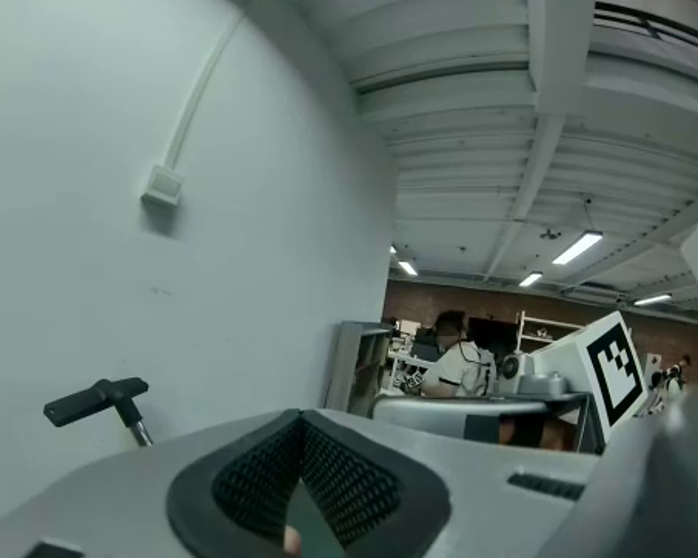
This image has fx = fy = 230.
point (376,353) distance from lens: 5.5 ft
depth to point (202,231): 1.9 ft
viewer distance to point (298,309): 3.4 ft
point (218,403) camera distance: 2.1 ft
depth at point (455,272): 20.1 ft
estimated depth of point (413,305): 21.3 ft
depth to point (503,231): 11.5 ft
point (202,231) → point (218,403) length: 1.9 ft
